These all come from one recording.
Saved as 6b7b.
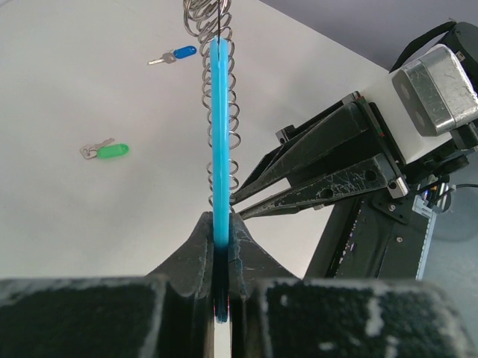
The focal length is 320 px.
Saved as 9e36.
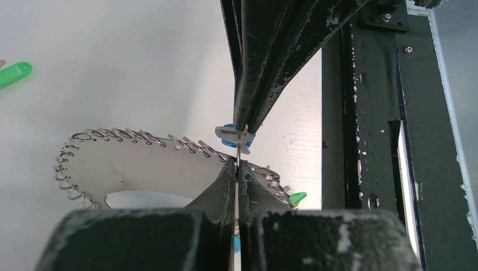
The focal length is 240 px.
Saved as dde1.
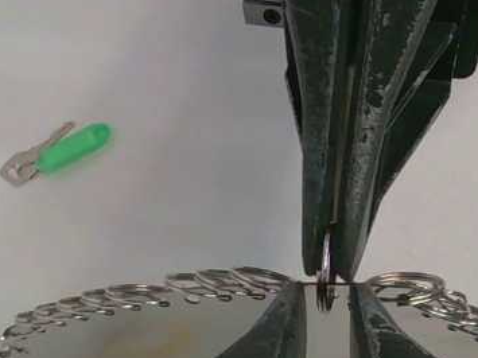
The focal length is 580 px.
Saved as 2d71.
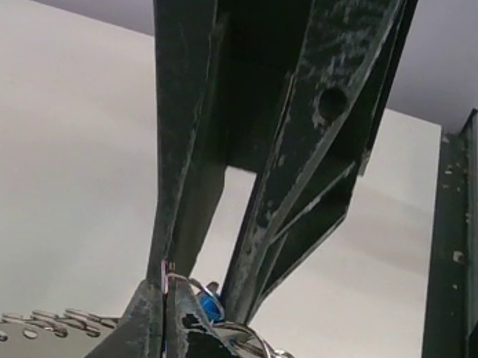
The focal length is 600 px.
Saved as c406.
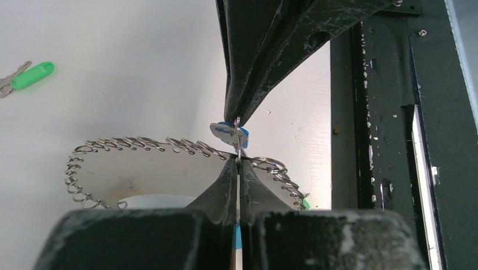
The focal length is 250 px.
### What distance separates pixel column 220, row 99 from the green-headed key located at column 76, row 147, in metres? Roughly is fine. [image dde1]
Around 0.09 metres.

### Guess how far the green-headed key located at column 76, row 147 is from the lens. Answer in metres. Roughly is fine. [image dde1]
Roughly 0.37 metres from the viewpoint.

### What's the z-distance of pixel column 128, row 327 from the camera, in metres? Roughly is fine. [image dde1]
0.16 metres or so.

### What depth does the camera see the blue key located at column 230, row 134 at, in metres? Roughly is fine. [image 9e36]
Around 0.15 metres.

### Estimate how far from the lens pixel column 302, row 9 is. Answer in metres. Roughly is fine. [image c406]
0.08 metres, roughly.

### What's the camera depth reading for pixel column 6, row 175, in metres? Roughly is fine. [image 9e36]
0.23 metres, roughly.

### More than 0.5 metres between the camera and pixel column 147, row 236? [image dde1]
No

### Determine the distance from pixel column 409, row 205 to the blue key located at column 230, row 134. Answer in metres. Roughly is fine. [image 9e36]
Roughly 0.23 metres.

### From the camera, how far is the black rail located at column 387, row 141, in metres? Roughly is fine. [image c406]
0.27 metres.

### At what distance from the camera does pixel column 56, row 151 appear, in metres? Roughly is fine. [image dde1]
Close to 0.37 metres.

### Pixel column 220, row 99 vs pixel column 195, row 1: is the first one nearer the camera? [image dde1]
Yes

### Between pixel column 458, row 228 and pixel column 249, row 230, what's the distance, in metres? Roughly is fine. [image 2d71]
Around 0.45 metres, point to point.

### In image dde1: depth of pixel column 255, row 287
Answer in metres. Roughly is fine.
About 0.15 metres from the camera.

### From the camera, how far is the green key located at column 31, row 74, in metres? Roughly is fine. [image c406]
It's 0.29 metres away.

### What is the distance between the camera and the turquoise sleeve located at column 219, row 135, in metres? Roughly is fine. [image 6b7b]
It's roughly 0.10 metres from the lens.

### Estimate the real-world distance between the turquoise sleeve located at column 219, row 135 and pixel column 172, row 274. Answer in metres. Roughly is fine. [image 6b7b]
Somewhere around 0.04 metres.

